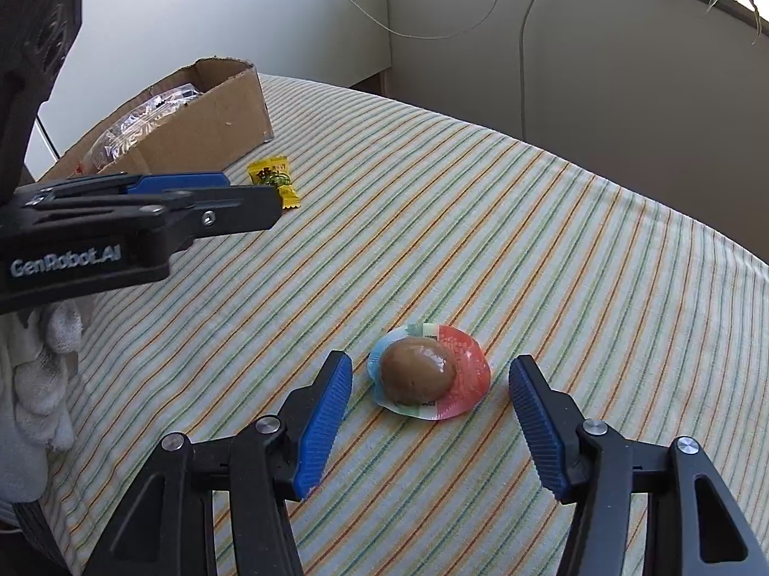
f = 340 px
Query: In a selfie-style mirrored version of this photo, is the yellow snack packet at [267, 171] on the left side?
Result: No
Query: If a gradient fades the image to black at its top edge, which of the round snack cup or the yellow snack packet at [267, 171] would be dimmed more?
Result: The yellow snack packet
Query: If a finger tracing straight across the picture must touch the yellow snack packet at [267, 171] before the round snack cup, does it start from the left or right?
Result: Left
